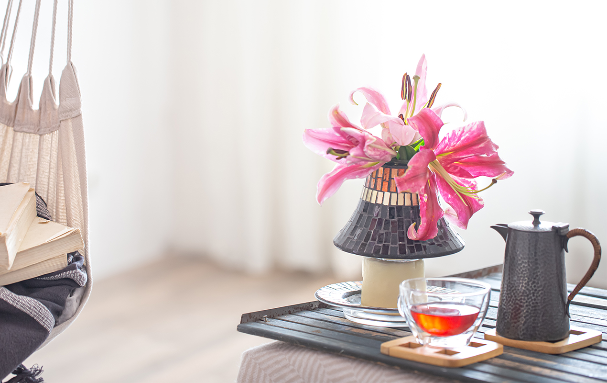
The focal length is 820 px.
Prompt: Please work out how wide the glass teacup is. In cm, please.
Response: 10.1cm

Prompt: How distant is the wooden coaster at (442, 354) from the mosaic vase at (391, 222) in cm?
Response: 21.4cm

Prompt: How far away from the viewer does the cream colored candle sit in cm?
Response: 108.7cm

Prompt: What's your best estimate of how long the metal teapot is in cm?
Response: 15.3cm

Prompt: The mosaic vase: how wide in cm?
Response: 14.5cm

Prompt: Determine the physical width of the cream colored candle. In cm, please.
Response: 7.3cm

